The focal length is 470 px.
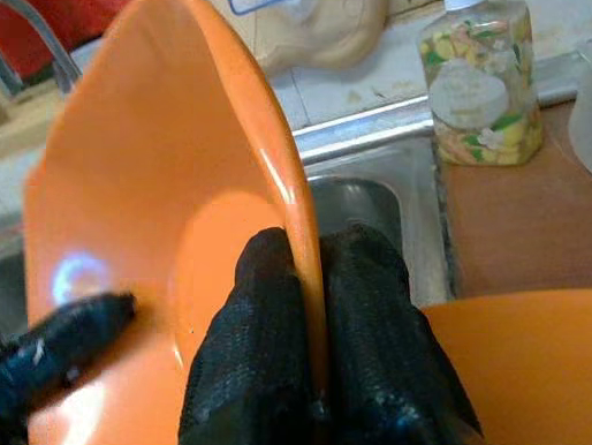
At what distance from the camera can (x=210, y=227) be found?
0.194 m

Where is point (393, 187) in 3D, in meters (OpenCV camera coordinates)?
(0.087, -0.032, 0.420)

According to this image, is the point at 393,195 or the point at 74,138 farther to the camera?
the point at 393,195

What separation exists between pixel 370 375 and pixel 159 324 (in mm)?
181

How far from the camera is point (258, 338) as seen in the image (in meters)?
0.063

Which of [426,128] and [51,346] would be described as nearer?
[51,346]

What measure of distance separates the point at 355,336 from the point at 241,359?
16 millimetres

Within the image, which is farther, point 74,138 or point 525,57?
point 525,57

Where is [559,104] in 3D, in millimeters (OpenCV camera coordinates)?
(239, -108, 429)

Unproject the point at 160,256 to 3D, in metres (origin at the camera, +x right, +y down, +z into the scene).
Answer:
(-0.066, 0.016, 0.221)

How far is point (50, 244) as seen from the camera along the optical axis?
0.751ft

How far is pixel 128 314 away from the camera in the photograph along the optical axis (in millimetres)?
220

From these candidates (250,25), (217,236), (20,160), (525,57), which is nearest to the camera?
(217,236)

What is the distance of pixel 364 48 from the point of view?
47.7cm

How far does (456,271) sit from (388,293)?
0.849 ft

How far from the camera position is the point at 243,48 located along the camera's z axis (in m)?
0.090

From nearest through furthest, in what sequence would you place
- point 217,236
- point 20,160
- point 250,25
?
point 217,236
point 250,25
point 20,160

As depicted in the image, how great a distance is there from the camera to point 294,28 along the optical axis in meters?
0.475

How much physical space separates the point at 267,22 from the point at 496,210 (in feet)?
0.987

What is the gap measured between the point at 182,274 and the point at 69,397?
8.1 centimetres

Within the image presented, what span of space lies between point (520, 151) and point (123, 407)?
33.7cm

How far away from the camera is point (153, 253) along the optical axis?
221 mm

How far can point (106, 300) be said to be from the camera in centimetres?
21.5
